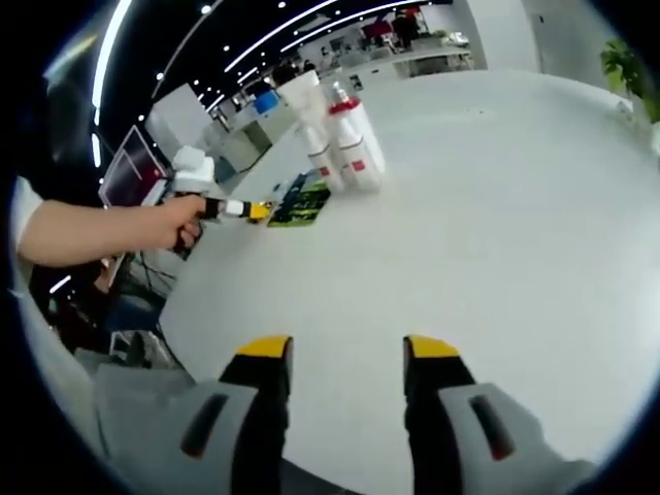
* **true distance the point at 216,359 to the point at 410,183 (inches):** 14.5
* **the pouch @ 300,200 distance from viewpoint (inches):** 14.5
* **the point at 216,359 range from camera (inches):** 9.0
